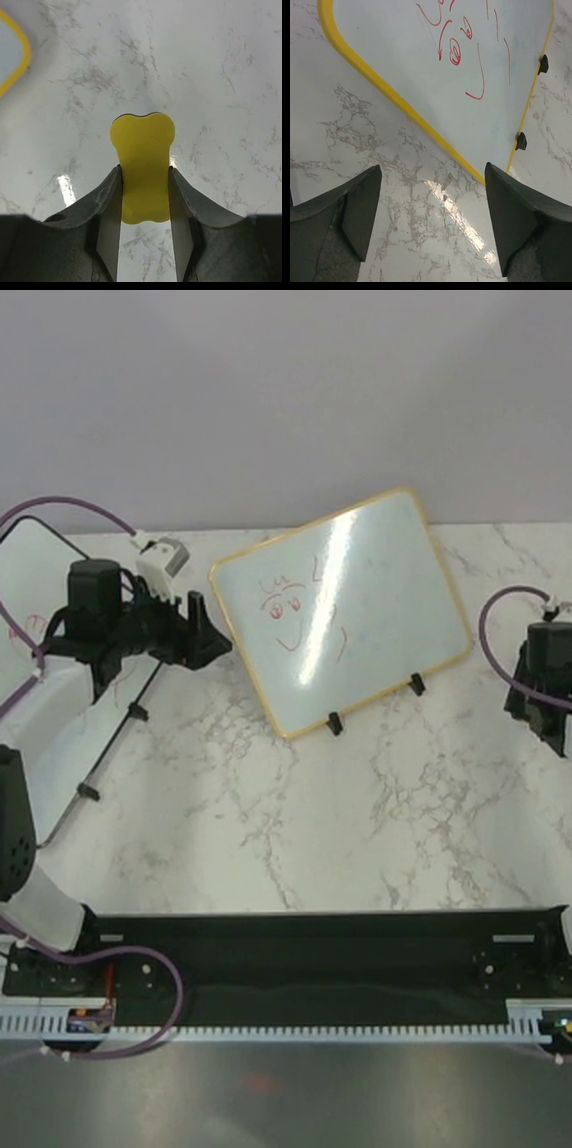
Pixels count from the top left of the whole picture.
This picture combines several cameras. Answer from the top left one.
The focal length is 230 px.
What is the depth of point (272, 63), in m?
0.22
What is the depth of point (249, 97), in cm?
21.8
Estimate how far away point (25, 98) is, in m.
0.22
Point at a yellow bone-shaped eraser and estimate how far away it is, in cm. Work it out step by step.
Position in the image: (141, 141)
Edges: (141, 116), (147, 220)
Span in the image = √((147 − 141)² + (220 − 116)²) = 104 px
Real span ≈ 6.6 cm
Distance = focal length × real span ÷ span in the image = 230 × 6.6 ÷ 104 = 14.6 cm
